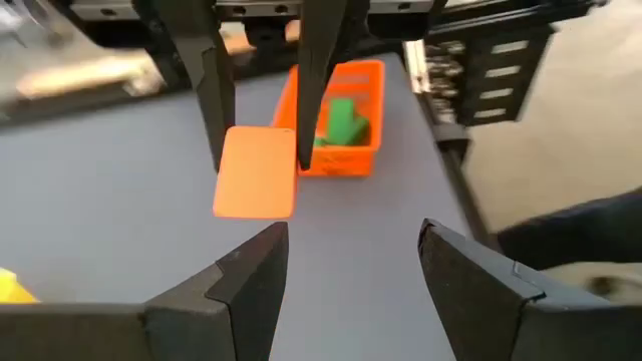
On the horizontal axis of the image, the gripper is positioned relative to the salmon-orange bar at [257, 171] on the right.
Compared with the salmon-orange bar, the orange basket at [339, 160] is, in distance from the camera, farther.
